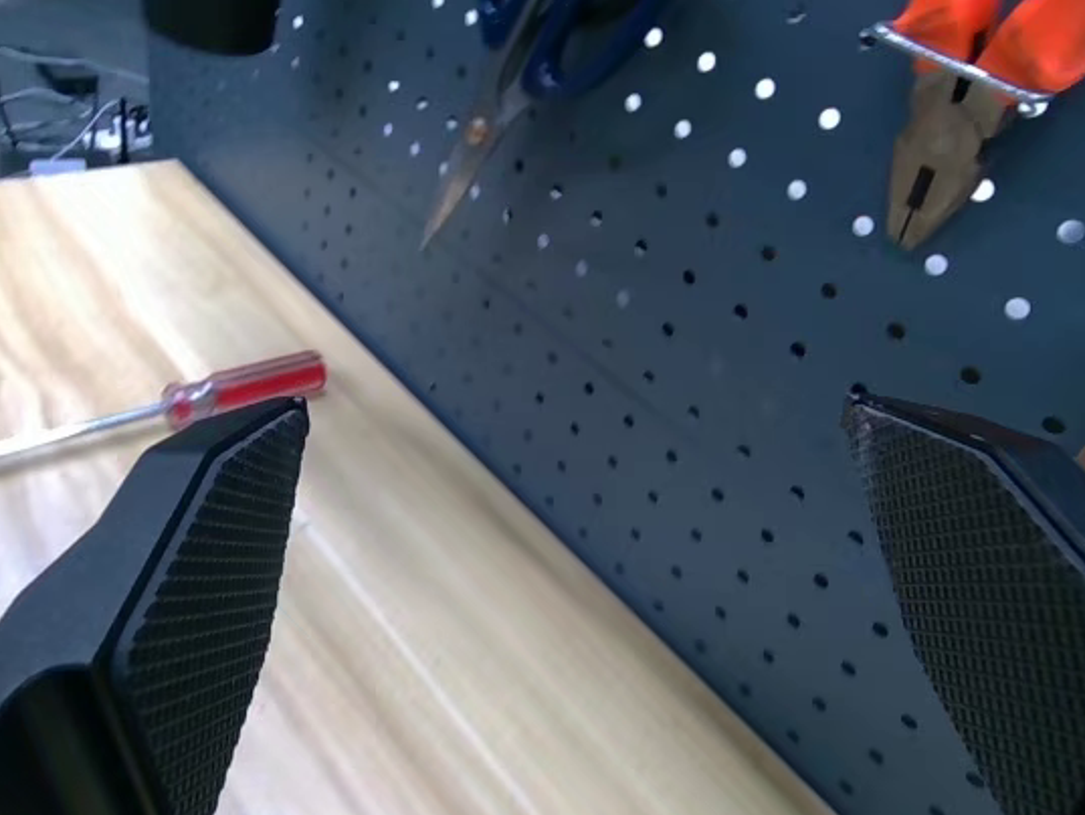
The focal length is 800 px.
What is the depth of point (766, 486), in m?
0.300
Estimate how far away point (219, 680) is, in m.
0.073
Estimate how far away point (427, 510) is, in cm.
39.6
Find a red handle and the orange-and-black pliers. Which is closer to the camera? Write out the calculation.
Red handle: pixel (283, 377), depth ≈ 42.5 cm
Orange-and-black pliers: pixel (1027, 59), depth ≈ 18.8 cm
Comparison: 18.8 < 42.5
Answer: orange-and-black pliers
